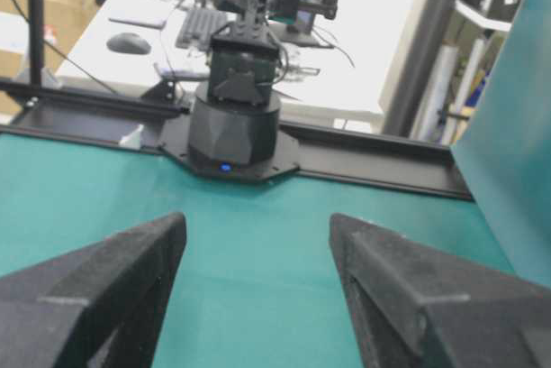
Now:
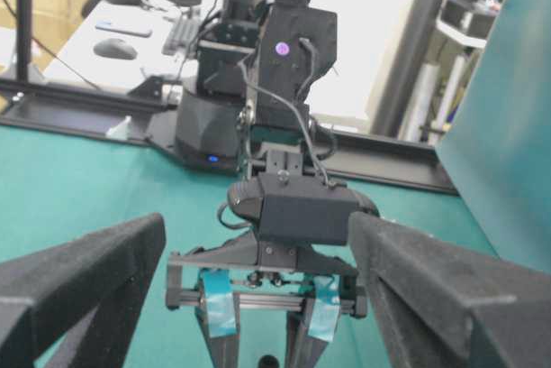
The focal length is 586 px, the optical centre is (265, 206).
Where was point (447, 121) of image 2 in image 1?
[466, 104]
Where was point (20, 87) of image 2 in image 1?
[34, 91]
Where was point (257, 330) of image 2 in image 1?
[268, 353]
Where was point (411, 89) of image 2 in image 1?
[429, 72]
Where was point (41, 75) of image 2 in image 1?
[55, 79]
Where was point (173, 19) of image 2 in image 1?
[186, 8]
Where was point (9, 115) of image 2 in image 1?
[23, 123]
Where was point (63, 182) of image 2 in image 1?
[77, 196]
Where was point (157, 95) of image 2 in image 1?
[170, 97]
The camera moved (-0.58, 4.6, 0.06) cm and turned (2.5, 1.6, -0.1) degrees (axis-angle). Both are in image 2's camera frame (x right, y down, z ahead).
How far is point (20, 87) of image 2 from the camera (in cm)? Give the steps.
In image 1: (34, 91)
Lens distortion: small
Corrected for the turn = (34, 91) rotated by (-2.5, -1.6, 0.1) degrees = (17, 116)
Disparity in y = 116 - 87 = 29 px
Pixels from centre = 116 - 206 = -90 px
Depth = (focal length * move down - pixels from centre * move ahead) / disparity = (586 * 4.6 - (-90) * 0.06) / 29 = (2695.6 - (-5.4)) / 29 = 2701 / 29 = 93.1 cm
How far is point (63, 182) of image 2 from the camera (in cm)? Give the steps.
In image 1: (77, 196)
Lens distortion: small
Corrected for the turn = (77, 196) rotated by (-2.5, -1.6, 0.1) degrees = (59, 221)
Disparity in y = 221 - 182 = 39 px
Pixels from centre = 221 - 206 = 15 px
Depth = (focal length * move down - pixels from centre * move ahead) / disparity = (586 * 4.6 - 15 * 0.06) / 39 = (2695.6 - 0.9) / 39 = 2694.7 / 39 = 69.1 cm
